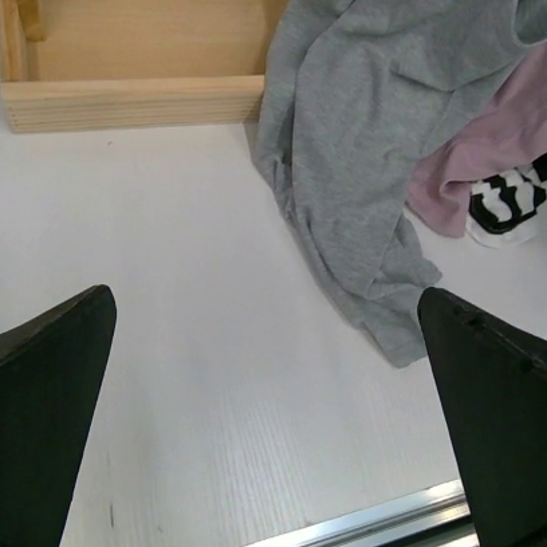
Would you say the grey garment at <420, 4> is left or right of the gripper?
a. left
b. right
b
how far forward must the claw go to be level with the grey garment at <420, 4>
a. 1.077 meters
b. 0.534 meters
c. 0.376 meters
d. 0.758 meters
c
